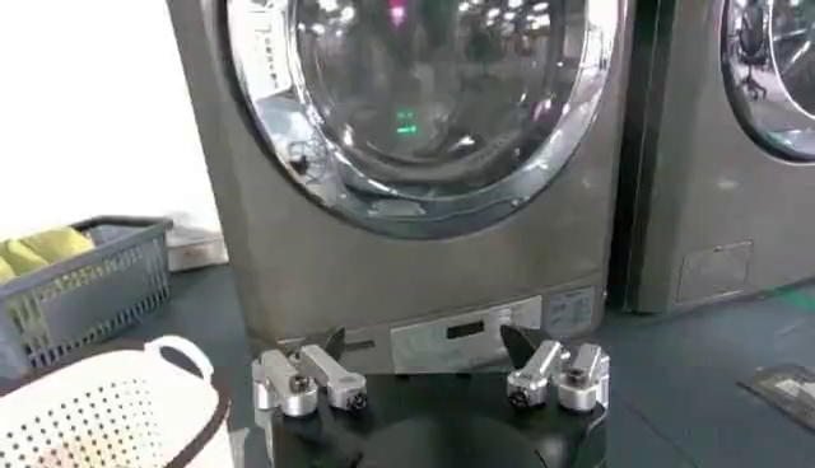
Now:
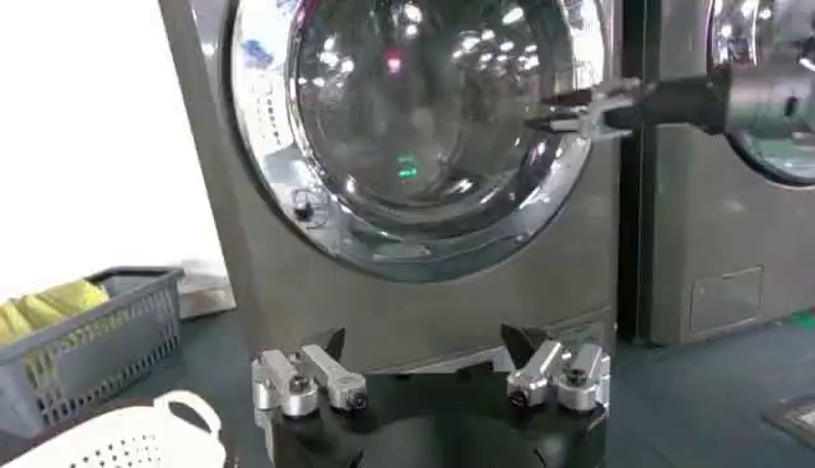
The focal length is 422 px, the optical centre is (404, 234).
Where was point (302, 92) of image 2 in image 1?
[301, 37]
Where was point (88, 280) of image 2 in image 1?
[74, 227]
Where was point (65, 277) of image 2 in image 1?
[50, 224]
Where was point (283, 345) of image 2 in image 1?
[275, 297]
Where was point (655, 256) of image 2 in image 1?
[650, 226]
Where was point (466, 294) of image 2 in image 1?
[461, 255]
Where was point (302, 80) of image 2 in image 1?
[301, 25]
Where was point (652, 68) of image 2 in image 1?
[664, 36]
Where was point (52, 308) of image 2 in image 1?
[36, 254]
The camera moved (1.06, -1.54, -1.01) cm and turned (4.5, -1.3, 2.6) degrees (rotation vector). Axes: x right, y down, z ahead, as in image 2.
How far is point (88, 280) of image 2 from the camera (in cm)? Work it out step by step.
Same point in image 1: (74, 227)
Lens distortion: small
Corrected for the turn = (74, 227) rotated by (-4.5, 1.3, -2.6) degrees = (89, 275)
Parallax in y = 275 − 280 = -5 px, too small to triangulate
Estimated depth ≈ 123.9 cm
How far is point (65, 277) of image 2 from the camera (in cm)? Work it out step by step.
Same point in image 1: (50, 224)
Lens distortion: small
Corrected for the turn = (50, 224) rotated by (-4.5, 1.3, -2.6) degrees = (66, 273)
Parallax in y = 273 − 277 = -4 px, too small to triangulate
Estimated depth ≈ 127.8 cm
